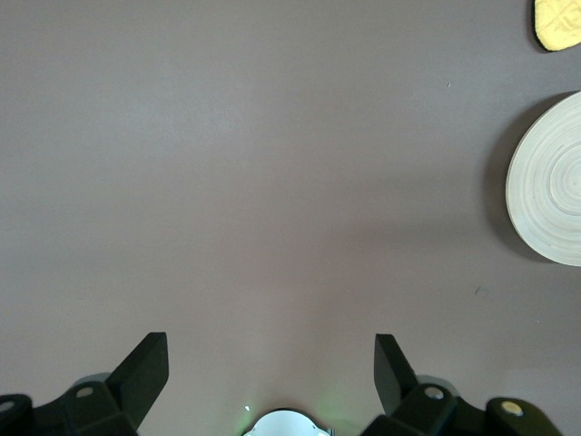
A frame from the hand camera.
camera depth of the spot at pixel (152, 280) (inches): 26.7
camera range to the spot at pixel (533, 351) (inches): 27.2
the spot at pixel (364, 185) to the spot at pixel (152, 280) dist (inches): 17.3
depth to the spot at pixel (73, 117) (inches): 24.1
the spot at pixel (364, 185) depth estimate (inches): 24.6
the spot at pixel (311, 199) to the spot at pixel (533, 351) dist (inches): 21.1
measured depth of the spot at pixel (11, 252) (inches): 26.5
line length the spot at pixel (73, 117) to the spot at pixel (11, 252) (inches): 11.7
